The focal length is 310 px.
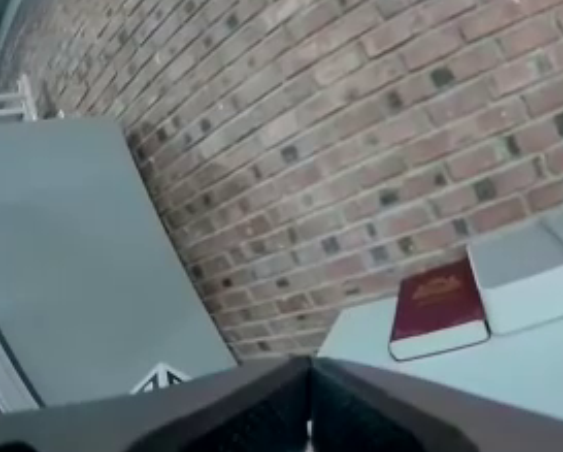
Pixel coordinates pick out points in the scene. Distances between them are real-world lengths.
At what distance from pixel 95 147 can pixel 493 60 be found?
93.8cm

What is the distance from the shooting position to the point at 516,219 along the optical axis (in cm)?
50.6

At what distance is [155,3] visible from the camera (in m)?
0.732

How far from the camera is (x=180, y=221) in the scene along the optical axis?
3.050ft

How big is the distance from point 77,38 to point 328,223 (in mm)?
1126

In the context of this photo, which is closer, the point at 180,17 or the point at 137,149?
the point at 180,17

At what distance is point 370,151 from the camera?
0.604 meters

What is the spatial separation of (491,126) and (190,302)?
0.848m

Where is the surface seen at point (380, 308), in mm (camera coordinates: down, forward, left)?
(187, 661, -218)

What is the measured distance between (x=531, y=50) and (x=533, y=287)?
42.0cm

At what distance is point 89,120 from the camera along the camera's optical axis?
76.0cm

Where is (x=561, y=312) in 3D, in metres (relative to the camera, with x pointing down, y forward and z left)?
(0.130, 0.328, -0.386)

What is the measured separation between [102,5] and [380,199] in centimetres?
108.0

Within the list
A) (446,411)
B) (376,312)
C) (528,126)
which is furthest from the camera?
(376,312)

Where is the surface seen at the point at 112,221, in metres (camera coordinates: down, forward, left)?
(-0.006, 0.746, 0.426)

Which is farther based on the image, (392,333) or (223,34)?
(223,34)

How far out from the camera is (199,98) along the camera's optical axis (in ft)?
2.494

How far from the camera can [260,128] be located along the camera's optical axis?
2.313ft

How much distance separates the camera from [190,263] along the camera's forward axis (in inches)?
38.04

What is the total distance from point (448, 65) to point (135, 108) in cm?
86.4

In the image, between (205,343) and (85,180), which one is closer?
(85,180)

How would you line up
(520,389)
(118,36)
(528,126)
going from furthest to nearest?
(118,36)
(528,126)
(520,389)

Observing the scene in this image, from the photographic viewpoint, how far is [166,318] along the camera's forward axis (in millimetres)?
784
